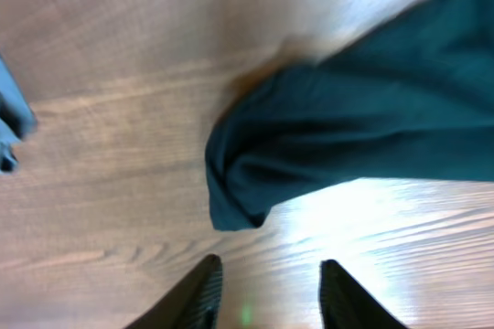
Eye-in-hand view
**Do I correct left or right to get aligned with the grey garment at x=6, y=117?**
left

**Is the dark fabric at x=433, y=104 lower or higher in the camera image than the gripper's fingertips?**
higher

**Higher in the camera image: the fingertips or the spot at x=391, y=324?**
the fingertips

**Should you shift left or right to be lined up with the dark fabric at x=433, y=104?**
right

